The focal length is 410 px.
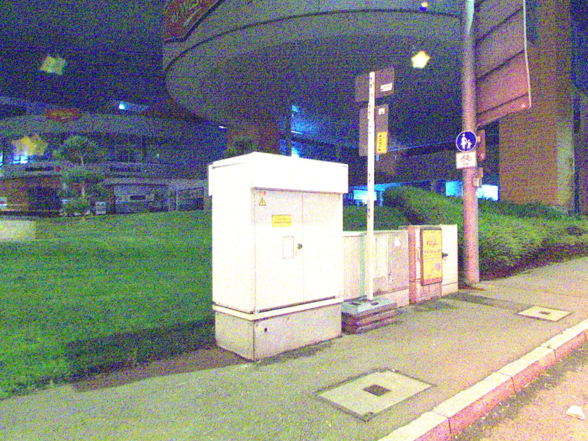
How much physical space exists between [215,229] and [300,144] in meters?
61.7

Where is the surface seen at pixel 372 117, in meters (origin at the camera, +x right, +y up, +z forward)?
(0.99, 1.26, 5.24)

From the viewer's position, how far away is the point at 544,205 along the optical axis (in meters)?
21.9

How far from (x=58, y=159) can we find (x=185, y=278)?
816 cm

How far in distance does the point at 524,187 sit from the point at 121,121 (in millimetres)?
42326

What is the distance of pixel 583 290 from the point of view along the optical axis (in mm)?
7384

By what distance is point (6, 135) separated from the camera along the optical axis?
49778mm

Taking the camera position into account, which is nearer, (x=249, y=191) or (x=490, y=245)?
(x=249, y=191)

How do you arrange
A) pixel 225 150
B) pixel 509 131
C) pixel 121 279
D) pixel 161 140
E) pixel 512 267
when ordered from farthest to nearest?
1. pixel 161 140
2. pixel 509 131
3. pixel 225 150
4. pixel 512 267
5. pixel 121 279

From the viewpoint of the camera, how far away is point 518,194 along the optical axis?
82.8 ft

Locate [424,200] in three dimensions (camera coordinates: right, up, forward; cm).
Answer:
(417, 63, 1321)

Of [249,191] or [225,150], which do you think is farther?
[225,150]

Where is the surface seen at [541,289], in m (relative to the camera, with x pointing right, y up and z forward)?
(4.50, -1.20, 7.50)

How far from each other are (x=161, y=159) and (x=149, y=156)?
169 cm

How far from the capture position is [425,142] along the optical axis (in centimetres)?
5625

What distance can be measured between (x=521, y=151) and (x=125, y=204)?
2258 inches

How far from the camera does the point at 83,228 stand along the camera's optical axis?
10650 millimetres

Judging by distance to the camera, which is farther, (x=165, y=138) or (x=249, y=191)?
(x=165, y=138)

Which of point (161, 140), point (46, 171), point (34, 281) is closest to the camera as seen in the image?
point (34, 281)

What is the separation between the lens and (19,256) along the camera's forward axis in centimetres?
594

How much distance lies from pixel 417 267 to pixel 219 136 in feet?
168

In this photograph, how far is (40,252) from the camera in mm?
6217

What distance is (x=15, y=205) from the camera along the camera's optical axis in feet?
183
